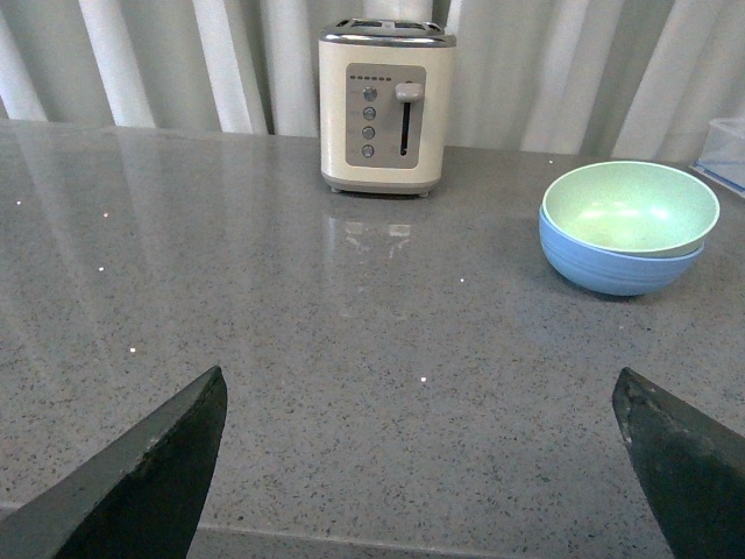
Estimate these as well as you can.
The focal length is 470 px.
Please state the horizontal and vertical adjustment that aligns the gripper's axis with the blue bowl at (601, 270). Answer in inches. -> Go 7.0 inches right and 4.2 inches down.
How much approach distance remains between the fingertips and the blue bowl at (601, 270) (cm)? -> Close to 25.5 centimetres.
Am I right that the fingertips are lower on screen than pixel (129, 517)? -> Nope.
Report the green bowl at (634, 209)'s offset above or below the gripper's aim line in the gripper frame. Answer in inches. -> You'd move 3.4 inches down.
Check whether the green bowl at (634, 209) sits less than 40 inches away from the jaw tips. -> yep
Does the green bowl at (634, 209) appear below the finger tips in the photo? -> Nope.
